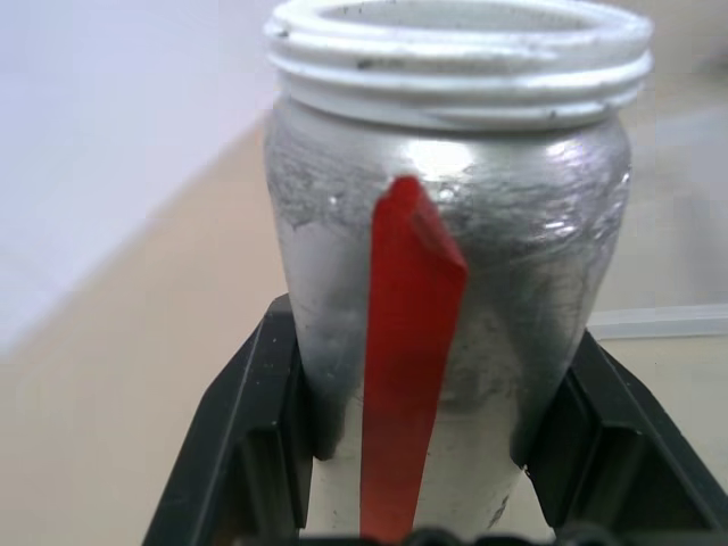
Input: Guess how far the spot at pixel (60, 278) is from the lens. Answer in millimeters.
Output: Close to 468 mm.
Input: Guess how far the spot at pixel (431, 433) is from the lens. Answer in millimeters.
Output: Close to 63 mm.
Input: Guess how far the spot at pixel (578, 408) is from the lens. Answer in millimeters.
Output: Close to 62 mm.
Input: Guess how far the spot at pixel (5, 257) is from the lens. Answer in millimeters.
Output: Close to 430 mm.
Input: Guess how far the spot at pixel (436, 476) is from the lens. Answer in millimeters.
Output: Close to 69 mm.
